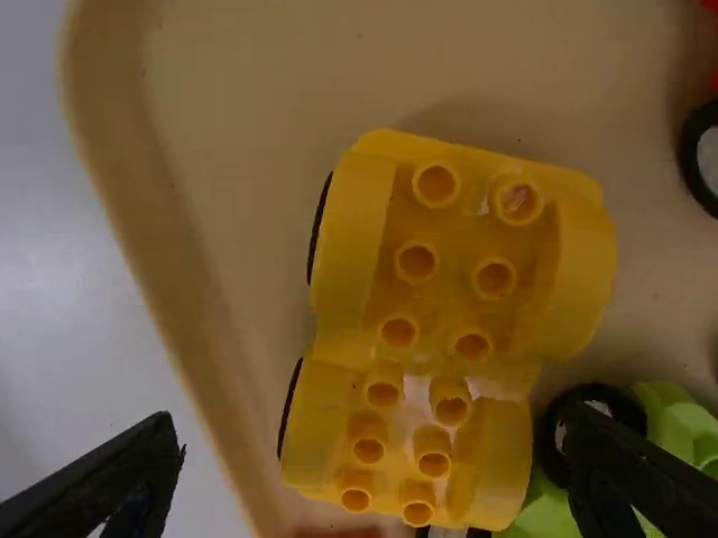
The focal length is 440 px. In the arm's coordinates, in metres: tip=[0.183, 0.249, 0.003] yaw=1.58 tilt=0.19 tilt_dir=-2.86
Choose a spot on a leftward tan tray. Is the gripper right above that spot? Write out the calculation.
Leftward tan tray: pixel (213, 111)
Where the gripper would land: (372, 412)
Error right in the picture: about -0.039 m
Error up in the picture: about 0.068 m
Picture right, in the arm's axes = (cos(yaw), sin(yaw)) = (cos(1.58), sin(1.58)) = (-0.009, 1.000)
Picture up, in the arm's axes = (-sin(yaw), cos(yaw)) = (-1.000, -0.009)
Move = error right * picture right + error up * picture up = -0.039 * (-0.009, 1.000) + 0.068 * (-1.000, -0.009) = (-0.068, -0.040) m
Goal = tip + move = (0.183, 0.249) + (-0.068, -0.040) = (0.115, 0.209) m
Length of the move = sqrt((-0.068)^2 + (-0.040)^2) = 0.079 m
Lined up (within 0.02 m)? 0.079 >= 0.02, so no
